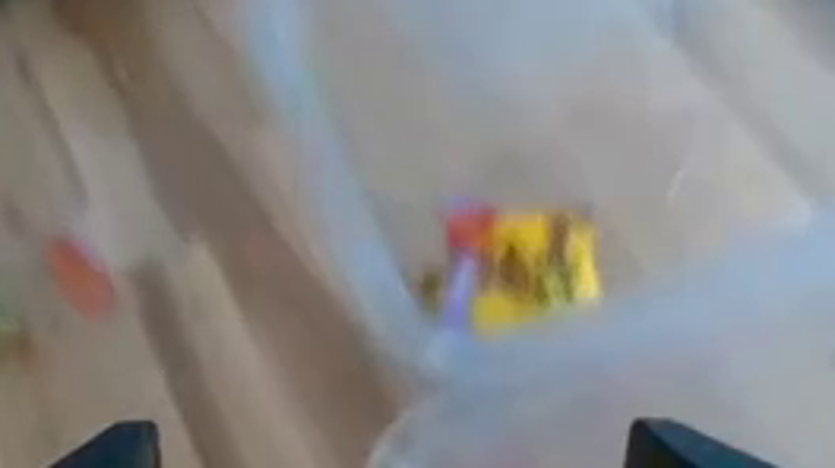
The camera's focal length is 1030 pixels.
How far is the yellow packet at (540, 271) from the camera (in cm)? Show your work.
Actual span ≈ 4.9 cm
Edge pixels: (482, 271), (596, 271)
Span in the image = 596 − 482 = 114 px
Depth = focal length × actual span / span in the image = 1030 × 4.9 / 114 = 44.3 cm
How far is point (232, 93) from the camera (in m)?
0.561
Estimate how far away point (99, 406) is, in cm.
46.9
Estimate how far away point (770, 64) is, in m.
0.534
